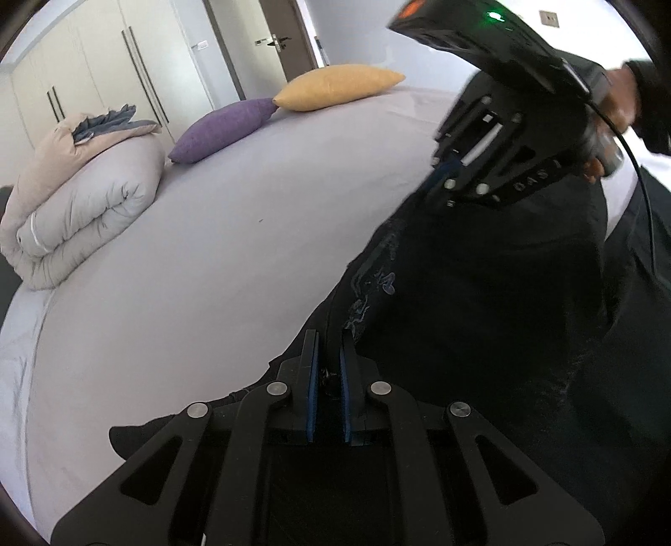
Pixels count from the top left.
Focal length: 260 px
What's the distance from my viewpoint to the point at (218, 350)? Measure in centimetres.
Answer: Approximately 22.4 centimetres
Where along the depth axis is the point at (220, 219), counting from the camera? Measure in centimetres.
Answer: Approximately 38.1 centimetres
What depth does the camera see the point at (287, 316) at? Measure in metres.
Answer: Approximately 0.230 metres
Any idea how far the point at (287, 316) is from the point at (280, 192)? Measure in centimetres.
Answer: Approximately 22.5 centimetres
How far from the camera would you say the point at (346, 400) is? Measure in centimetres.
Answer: Approximately 7.6 centimetres
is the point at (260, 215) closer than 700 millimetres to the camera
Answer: Yes
